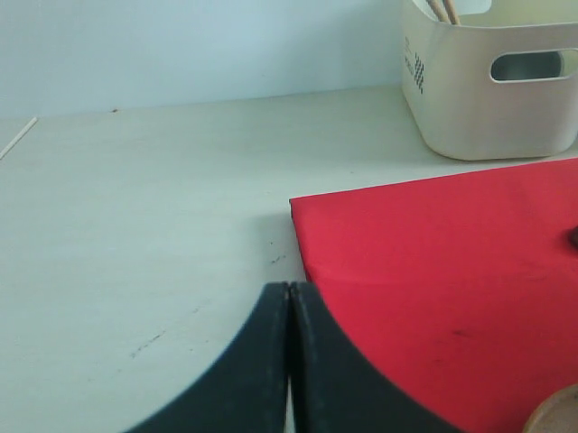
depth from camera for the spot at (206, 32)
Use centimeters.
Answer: Roughly 61.1 centimeters
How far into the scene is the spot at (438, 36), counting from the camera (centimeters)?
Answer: Roughly 42.5 centimeters
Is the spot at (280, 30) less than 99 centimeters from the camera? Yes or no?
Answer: Yes
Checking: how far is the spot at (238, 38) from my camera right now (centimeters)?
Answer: Roughly 61.7 centimeters
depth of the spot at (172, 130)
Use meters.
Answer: Roughly 0.604 meters
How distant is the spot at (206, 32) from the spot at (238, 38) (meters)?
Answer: Roughly 0.045 meters
